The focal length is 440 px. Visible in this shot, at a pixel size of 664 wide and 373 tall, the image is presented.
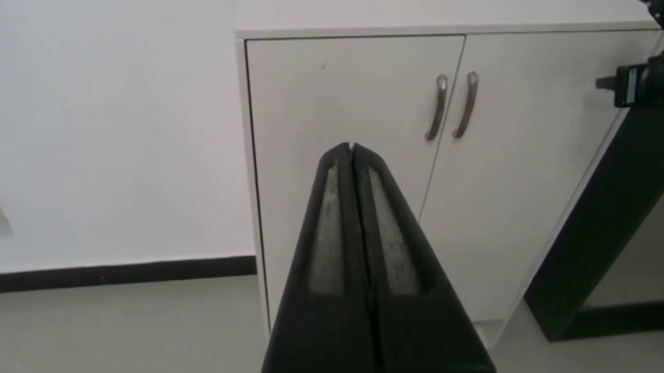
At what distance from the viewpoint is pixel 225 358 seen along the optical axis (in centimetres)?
82.0

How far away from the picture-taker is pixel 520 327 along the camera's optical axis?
90.5 cm

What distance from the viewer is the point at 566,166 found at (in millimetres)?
546

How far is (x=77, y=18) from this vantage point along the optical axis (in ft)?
1.845

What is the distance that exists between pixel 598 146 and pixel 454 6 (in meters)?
0.256

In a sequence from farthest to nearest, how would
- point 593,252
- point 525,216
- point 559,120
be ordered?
point 593,252, point 525,216, point 559,120

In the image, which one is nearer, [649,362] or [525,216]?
[525,216]

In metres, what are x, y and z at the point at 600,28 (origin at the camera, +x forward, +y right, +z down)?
(0.424, 0.254, -0.150)

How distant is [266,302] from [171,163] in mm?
288

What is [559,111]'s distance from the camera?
48.4 cm

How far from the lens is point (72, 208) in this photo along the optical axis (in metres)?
0.769

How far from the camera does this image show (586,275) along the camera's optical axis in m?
0.760

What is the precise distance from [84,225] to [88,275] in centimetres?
13.5

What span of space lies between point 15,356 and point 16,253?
0.619 feet

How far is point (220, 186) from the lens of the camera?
2.577 ft

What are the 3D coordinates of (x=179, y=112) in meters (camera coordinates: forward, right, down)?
(0.674, -0.236, -0.115)

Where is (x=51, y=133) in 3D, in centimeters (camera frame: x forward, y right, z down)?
(66.6, -43.6, -8.2)

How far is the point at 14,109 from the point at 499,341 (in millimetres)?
932

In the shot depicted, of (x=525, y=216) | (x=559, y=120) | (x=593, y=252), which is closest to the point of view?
(x=559, y=120)

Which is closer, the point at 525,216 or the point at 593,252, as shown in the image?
the point at 525,216

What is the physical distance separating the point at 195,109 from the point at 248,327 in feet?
1.447

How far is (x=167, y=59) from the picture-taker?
618 mm

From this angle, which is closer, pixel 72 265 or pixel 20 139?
pixel 20 139
